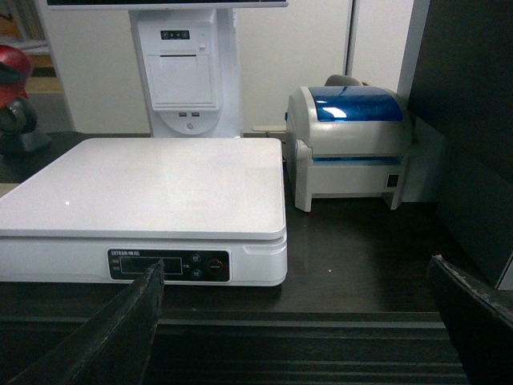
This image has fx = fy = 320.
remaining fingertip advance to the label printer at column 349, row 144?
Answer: 374 mm
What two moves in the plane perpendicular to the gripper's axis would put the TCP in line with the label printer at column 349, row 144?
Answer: Right 112 mm, down 97 mm
